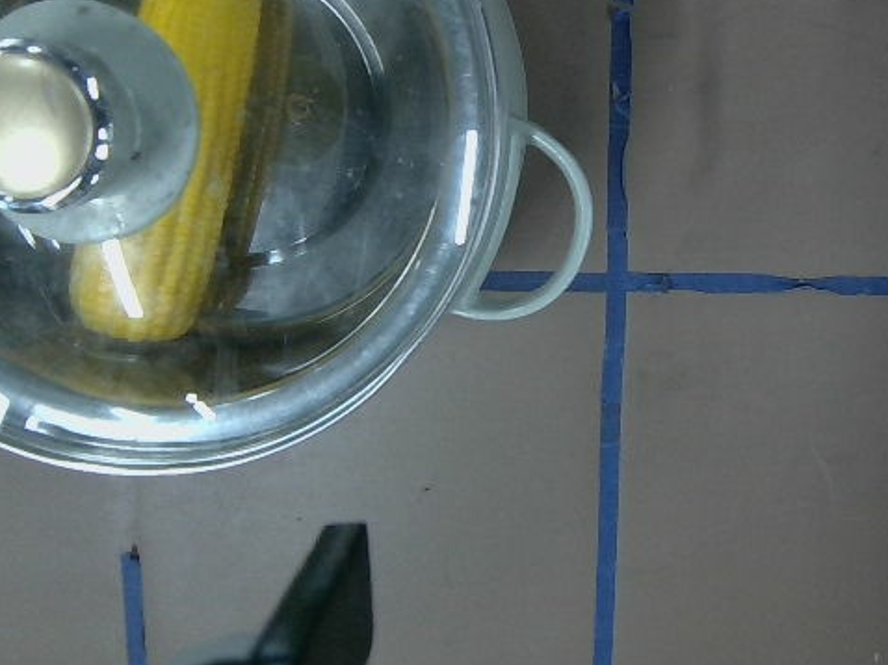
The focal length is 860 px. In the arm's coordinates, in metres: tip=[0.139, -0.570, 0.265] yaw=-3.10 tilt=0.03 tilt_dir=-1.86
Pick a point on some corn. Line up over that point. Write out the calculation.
Corn: pixel (201, 2)
Going straight down, the gripper lands at: (584, 297)
Gap right in the image ≈ -0.143 m
Gap up in the image ≈ 0.130 m
Image right, in the arm's axes = (cos(yaw), sin(yaw)) = (cos(-3.10), sin(-3.10)) = (-0.999, -0.042)
Image up, in the arm's axes = (-sin(yaw), cos(yaw)) = (0.042, -0.999)
Move = gap right × image right + gap up × image up = -0.143 × (-0.999, -0.042) + 0.130 × (0.042, -0.999) = (0.148, -0.124) m
New position = tip + move = (0.139, -0.570) + (0.148, -0.124) = (0.287, -0.694) m
Length of the move = √(0.148² + (-0.124)²) = 0.193 m
Lined up before the move (within 0.02 m)? 0.193 ≥ 0.02, so no
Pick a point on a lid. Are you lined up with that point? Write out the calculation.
Lid: pixel (235, 130)
Going straight down, the gripper lands at: (584, 297)
Gap right in the image ≈ -0.137 m
Gap up in the image ≈ 0.083 m
Image right, in the arm's axes = (cos(yaw), sin(yaw)) = (cos(-3.10), sin(-3.10)) = (-0.999, -0.042)
Image up, in the arm's axes = (-sin(yaw), cos(yaw)) = (0.042, -0.999)
Move = gap right × image right + gap up × image up = -0.137 × (-0.999, -0.042) + 0.083 × (0.042, -0.999) = (0.140, -0.077) m
New position = tip + move = (0.139, -0.570) + (0.140, -0.077) = (0.279, -0.647) m
Length of the move = √(0.140² + (-0.077)²) = 0.160 m
Lined up (within 0.02 m)? 0.160 ≥ 0.02, so no
